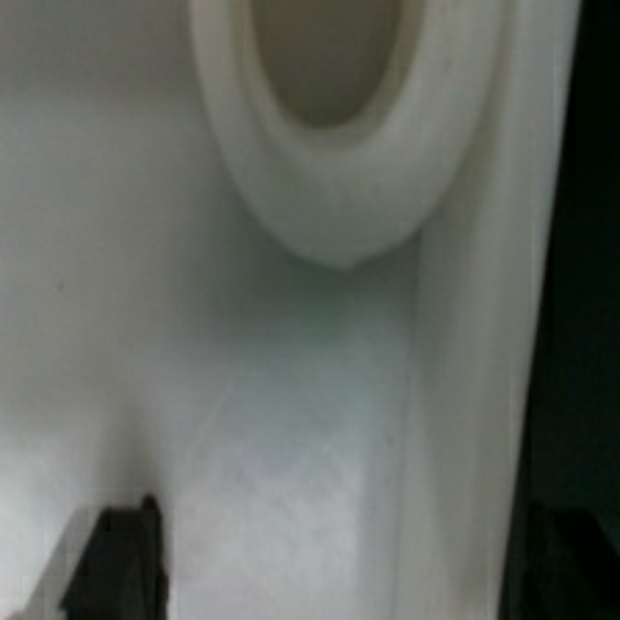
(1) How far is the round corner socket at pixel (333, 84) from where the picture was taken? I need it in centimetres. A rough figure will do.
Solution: The round corner socket at pixel (333, 84) sits about 8 cm away.
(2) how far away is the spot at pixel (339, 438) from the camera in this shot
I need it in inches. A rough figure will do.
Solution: The camera is 4 in from the spot at pixel (339, 438).
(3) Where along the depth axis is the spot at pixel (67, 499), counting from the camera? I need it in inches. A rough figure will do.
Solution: Its depth is about 3 in.
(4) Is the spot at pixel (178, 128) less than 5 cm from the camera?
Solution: nope
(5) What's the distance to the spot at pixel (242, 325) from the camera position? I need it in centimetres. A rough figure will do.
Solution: About 8 cm from the camera.
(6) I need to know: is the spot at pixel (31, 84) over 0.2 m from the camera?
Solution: nope
